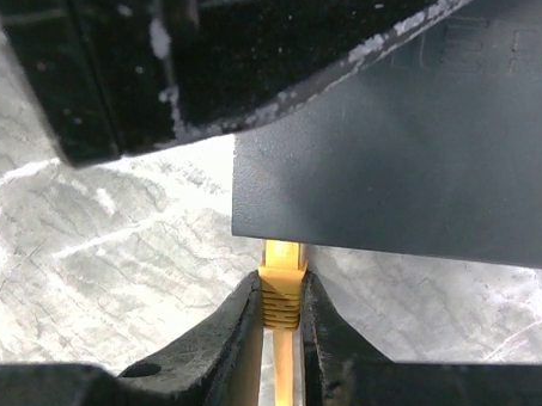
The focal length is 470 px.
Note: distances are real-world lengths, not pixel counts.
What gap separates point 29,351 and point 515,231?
174 mm

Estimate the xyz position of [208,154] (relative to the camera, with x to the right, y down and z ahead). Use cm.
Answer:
(-1.9, -1.5, 14.6)

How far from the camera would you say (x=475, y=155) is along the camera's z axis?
105 mm

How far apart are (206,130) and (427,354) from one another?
0.423 feet

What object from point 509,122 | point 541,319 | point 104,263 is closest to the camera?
point 509,122

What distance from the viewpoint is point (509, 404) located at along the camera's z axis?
31 millimetres

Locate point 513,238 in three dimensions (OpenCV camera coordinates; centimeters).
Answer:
(5.8, 0.8, 10.9)

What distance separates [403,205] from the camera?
11.2 centimetres

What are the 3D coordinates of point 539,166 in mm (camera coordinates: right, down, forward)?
(61, -8, 103)

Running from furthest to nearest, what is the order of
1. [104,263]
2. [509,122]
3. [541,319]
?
1. [104,263]
2. [541,319]
3. [509,122]

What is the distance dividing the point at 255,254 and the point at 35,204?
0.077m

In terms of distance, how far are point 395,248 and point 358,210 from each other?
0.045ft

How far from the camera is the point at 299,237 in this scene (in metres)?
0.120

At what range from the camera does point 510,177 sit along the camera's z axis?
10.5 cm

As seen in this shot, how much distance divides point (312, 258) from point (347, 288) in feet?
0.048

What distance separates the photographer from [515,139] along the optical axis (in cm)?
10.3

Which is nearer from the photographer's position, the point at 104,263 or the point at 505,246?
the point at 505,246

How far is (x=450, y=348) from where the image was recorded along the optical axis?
0.146 metres

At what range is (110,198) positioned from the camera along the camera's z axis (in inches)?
6.18

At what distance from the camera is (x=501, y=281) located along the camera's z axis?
13.8 cm

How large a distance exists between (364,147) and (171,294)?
0.088 metres

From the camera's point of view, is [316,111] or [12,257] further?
[12,257]

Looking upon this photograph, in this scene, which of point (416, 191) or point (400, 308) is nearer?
point (416, 191)
